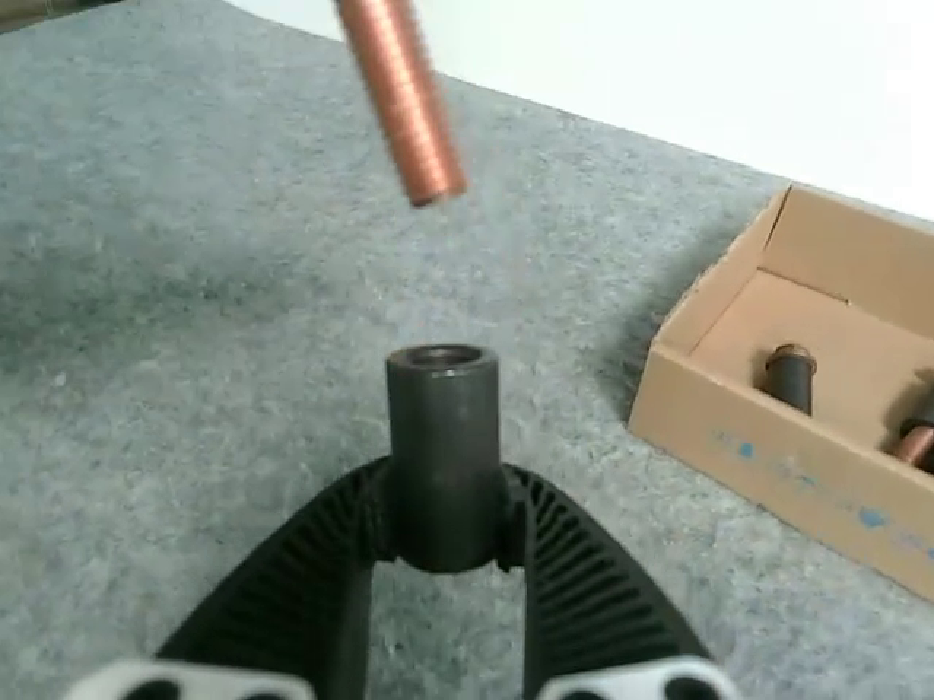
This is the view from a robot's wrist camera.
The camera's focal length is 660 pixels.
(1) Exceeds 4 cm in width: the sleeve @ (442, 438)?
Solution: No.
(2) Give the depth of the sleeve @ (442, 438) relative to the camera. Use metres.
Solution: The sleeve @ (442, 438) sits about 0.108 m away.
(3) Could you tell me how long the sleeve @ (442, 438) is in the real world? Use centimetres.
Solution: That's around 4.0 cm.
